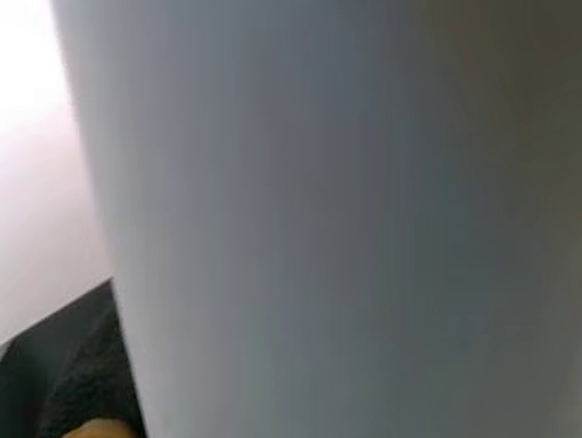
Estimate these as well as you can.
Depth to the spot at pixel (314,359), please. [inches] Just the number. 2.4
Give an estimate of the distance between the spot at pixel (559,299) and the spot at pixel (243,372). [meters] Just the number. 0.032
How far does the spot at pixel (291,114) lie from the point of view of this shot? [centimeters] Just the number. 4.9
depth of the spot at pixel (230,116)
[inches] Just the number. 2.0
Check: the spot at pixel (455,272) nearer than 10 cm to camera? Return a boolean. True
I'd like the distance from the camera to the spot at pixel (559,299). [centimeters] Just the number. 5.7
